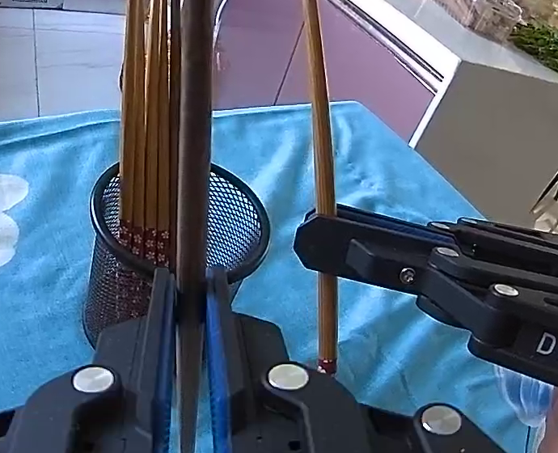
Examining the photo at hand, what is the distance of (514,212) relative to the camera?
116.9 cm

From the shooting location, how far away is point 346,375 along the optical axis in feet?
1.063

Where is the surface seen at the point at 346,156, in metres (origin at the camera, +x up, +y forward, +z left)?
(0.073, 0.529, -0.073)

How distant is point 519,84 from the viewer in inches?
31.60

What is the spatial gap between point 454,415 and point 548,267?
0.378 ft

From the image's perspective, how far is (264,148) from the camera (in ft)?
1.596

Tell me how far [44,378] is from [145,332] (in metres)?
0.195

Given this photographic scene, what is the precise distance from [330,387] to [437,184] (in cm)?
50.4

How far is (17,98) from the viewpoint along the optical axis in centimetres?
156.6

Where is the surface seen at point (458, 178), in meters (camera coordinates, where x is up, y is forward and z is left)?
(0.083, 0.923, -0.352)

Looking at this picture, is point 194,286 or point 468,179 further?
point 468,179

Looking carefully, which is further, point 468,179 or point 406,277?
point 468,179

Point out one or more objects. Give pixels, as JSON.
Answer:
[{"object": "dark brown chopstick", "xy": [197, 86]}, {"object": "mesh holder", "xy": [238, 216]}]

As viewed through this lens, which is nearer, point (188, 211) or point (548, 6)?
point (188, 211)

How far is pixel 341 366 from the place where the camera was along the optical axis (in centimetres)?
32.8

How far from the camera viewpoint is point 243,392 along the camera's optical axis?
0.272 feet

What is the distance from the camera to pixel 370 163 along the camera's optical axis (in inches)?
20.99

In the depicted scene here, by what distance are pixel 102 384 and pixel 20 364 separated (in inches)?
8.26
